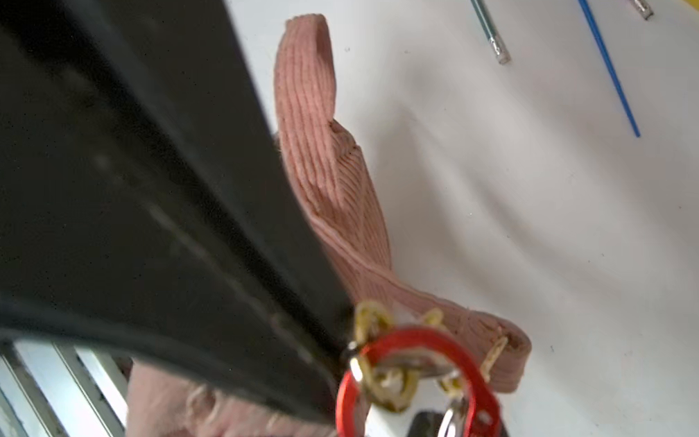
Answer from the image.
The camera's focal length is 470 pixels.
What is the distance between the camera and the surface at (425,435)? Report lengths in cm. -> 8.2
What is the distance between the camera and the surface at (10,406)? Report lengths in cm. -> 37.5
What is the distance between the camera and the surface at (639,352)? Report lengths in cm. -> 27.2
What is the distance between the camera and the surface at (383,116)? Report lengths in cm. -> 33.9
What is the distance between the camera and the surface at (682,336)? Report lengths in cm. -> 26.6
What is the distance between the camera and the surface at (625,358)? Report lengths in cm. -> 27.3
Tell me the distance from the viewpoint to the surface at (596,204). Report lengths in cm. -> 29.0
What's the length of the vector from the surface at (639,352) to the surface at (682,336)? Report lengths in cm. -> 2.9
